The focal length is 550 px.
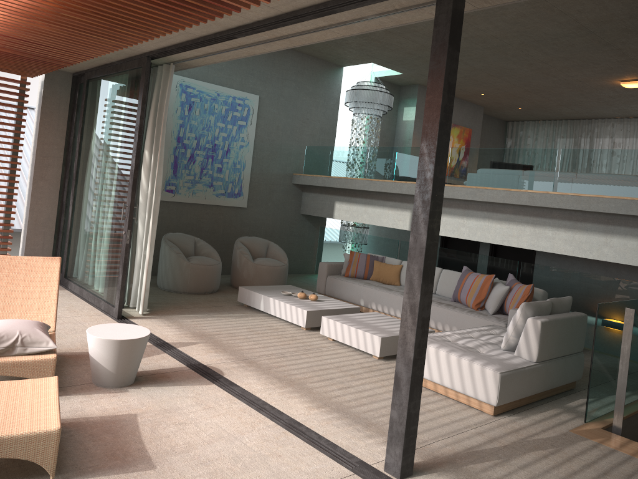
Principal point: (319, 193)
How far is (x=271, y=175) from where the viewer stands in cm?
1039

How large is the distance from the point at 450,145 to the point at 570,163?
6.26m

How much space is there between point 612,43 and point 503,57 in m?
1.77

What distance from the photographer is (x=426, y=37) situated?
28.8ft

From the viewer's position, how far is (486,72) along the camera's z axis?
10.5 metres

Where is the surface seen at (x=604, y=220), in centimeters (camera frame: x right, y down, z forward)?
(344, 33, 665)

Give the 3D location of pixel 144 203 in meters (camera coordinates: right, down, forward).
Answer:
(-2.08, 0.12, 6.54)

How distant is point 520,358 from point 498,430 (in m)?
0.83

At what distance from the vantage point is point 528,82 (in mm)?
10931

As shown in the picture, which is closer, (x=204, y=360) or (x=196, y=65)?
(x=204, y=360)

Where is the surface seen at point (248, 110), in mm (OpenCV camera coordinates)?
(-1272, -1483, 9903)

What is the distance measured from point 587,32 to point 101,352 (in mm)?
7362

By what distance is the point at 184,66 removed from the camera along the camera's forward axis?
659 centimetres

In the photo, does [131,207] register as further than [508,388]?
Yes

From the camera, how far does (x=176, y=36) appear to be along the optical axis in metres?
5.25

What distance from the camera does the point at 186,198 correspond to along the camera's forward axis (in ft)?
30.2

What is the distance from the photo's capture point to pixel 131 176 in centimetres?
608

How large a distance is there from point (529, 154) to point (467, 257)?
6.63 feet

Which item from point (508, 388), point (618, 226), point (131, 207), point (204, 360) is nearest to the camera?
point (508, 388)

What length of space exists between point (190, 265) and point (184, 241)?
633mm

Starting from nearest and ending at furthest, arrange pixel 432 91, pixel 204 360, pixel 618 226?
pixel 432 91, pixel 204 360, pixel 618 226

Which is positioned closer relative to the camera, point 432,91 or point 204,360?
point 432,91

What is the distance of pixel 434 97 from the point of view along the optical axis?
3.26 meters
